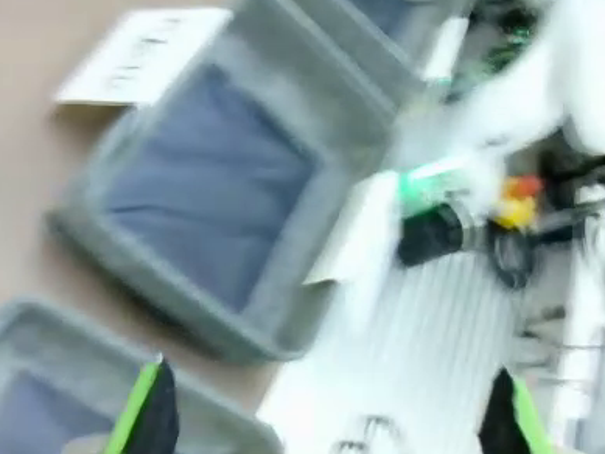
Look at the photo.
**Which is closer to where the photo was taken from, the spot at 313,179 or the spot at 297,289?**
The spot at 297,289.

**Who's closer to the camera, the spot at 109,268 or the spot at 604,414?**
The spot at 109,268.

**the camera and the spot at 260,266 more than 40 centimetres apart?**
Yes.

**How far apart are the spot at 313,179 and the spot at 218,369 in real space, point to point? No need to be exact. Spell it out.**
Twenty-three centimetres.

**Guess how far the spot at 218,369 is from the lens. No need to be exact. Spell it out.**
Forty-eight centimetres.

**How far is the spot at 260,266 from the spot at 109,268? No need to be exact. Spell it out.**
Sixteen centimetres.

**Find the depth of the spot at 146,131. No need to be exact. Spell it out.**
Fifty centimetres.

